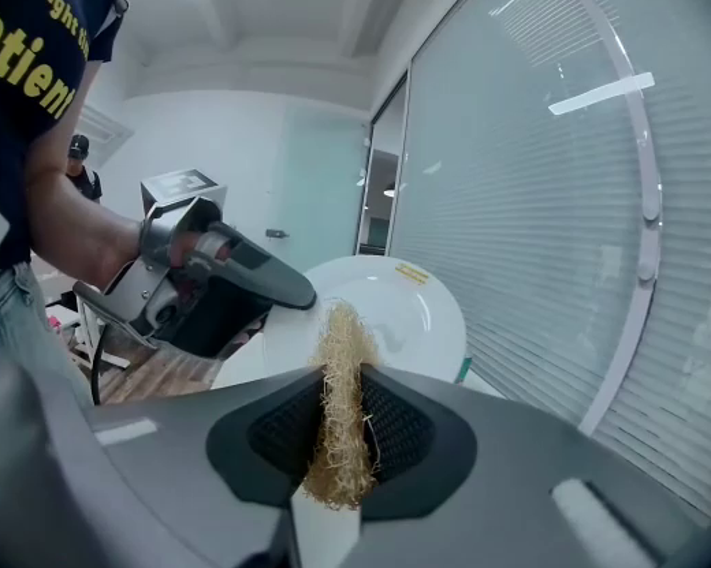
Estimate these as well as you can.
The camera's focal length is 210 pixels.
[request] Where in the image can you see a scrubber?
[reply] (342, 399)
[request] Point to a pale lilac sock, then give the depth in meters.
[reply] I'd need a view that shows the pale lilac sock, and this one doesn't.
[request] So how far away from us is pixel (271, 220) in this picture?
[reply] It's roughly 1.84m from the lens.
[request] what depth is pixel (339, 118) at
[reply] 1.75m or so.
